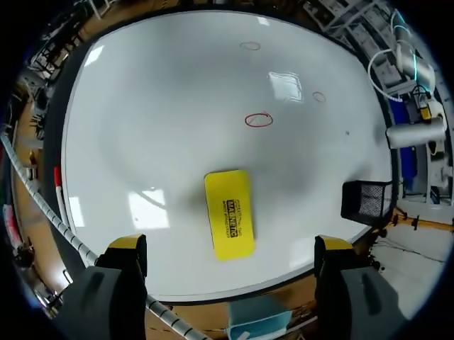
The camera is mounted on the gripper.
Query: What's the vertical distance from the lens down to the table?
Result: About 18.7 cm.
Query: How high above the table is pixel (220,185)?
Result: About 2.6 cm.
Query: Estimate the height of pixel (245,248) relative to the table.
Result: About 2.8 cm.
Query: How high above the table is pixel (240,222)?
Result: About 2.7 cm.
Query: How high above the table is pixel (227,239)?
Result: About 2.7 cm.
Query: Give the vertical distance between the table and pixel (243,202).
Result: About 2.7 cm.
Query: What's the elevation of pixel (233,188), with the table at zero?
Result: About 2.7 cm.
